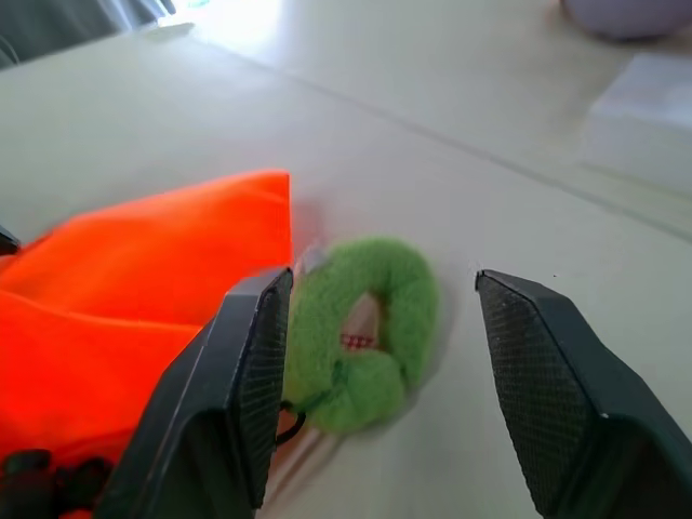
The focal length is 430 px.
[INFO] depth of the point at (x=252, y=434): 6.6 centimetres
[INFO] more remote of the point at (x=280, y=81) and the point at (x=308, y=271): the point at (x=280, y=81)
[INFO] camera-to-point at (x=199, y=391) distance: 6.0 centimetres
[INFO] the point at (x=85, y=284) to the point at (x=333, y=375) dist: 8.9 centimetres
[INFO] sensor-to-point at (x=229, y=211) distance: 17.1 centimetres
